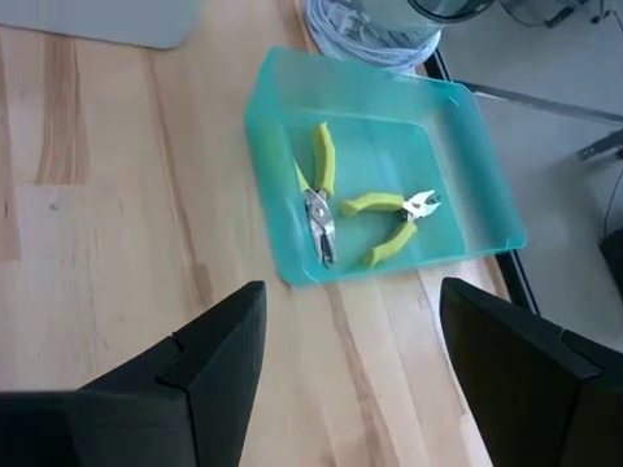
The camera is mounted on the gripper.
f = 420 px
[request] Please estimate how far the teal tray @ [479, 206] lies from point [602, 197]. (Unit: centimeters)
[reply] About 275.0 centimeters.
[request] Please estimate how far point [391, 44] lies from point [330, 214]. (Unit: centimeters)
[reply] About 21.5 centimeters.
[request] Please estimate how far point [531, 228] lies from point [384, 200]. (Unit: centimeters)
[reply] About 200.8 centimeters.
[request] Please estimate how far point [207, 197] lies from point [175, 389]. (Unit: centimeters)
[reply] About 28.2 centimeters.
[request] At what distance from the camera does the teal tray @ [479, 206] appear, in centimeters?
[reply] About 45.7 centimeters from the camera.
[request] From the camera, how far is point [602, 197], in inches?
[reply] Roughly 103.6 inches.
